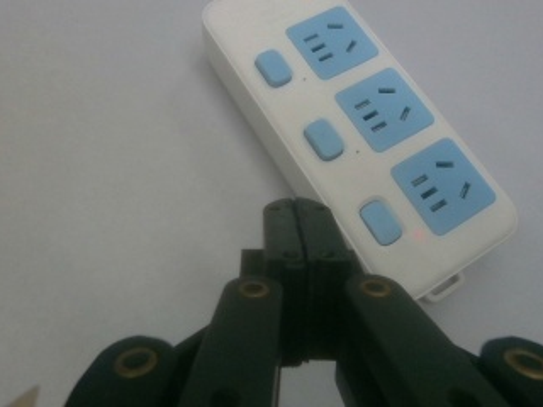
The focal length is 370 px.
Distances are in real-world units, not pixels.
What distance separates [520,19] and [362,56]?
0.126 metres

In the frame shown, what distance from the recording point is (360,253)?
5.66 inches

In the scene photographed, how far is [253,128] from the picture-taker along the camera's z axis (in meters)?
0.182

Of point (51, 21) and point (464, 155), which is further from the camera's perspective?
point (51, 21)

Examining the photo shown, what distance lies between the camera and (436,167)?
15.6 cm

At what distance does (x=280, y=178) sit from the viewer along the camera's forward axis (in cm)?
18.2

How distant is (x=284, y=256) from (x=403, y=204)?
83mm

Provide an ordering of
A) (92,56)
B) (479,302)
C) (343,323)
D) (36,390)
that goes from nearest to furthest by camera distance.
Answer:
1. (343,323)
2. (36,390)
3. (479,302)
4. (92,56)

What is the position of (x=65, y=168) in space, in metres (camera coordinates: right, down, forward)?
(-0.100, -0.017, 0.175)

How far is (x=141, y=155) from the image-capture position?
18.0cm

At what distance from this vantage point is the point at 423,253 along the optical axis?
145mm

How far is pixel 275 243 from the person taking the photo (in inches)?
3.51

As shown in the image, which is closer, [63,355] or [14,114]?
[63,355]

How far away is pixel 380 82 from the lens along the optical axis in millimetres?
167

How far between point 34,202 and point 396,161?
165 millimetres

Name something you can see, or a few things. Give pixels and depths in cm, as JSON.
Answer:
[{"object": "power strip", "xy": [360, 128], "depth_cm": 15.9}, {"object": "small blue switch", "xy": [323, 141], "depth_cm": 15.4}]

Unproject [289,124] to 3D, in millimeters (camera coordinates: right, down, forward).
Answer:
(8, -34, 158)

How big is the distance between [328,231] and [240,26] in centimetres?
12.3
